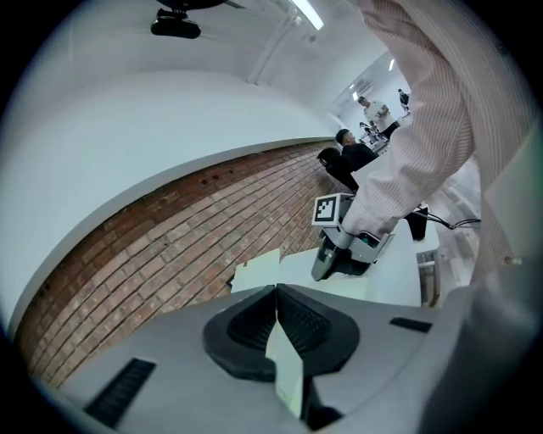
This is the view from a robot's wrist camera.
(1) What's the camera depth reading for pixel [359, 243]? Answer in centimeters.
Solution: 19.6 cm
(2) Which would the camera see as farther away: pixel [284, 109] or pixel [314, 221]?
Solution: pixel [284, 109]
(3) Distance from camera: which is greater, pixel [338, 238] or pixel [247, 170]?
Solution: pixel [247, 170]
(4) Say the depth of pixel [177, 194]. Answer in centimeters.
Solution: 55.2 cm
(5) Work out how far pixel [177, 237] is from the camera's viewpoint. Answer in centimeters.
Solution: 48.9 cm
